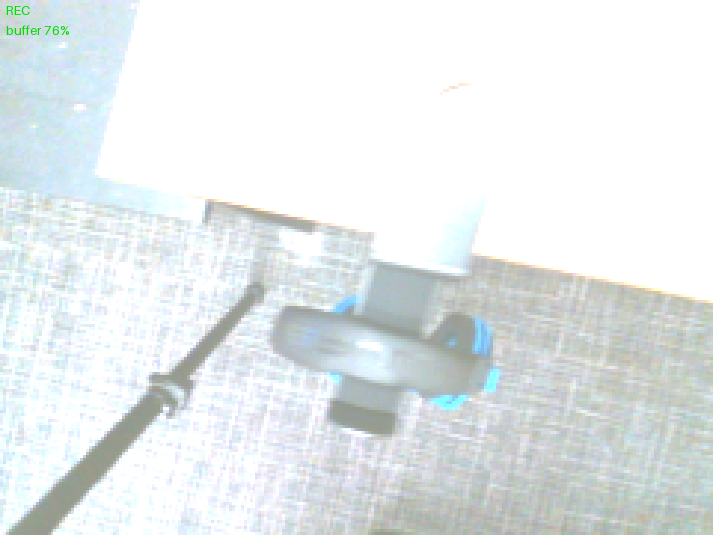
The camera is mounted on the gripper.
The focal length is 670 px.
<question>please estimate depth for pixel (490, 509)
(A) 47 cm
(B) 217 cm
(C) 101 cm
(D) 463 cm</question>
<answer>C</answer>
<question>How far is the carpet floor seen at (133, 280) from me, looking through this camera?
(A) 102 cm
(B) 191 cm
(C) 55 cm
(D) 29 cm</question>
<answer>A</answer>
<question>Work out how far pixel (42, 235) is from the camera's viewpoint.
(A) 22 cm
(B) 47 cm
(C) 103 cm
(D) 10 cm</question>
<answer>C</answer>
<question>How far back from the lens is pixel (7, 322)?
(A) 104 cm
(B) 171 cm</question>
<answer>A</answer>
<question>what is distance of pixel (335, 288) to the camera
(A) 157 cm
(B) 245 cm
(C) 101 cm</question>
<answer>C</answer>
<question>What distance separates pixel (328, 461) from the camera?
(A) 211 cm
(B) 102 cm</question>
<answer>B</answer>
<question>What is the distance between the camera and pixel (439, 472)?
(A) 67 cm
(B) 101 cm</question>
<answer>B</answer>
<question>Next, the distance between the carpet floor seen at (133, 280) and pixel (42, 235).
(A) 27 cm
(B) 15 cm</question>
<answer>B</answer>
